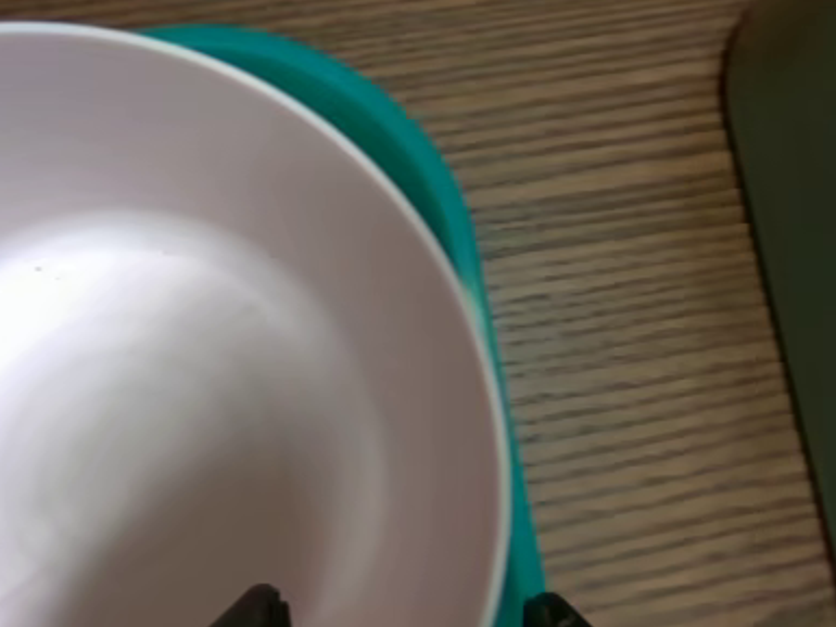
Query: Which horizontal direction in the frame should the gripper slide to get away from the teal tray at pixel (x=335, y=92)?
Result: right
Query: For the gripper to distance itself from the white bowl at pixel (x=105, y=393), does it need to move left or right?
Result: right
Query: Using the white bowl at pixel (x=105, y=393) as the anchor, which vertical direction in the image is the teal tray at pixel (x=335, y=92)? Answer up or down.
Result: up
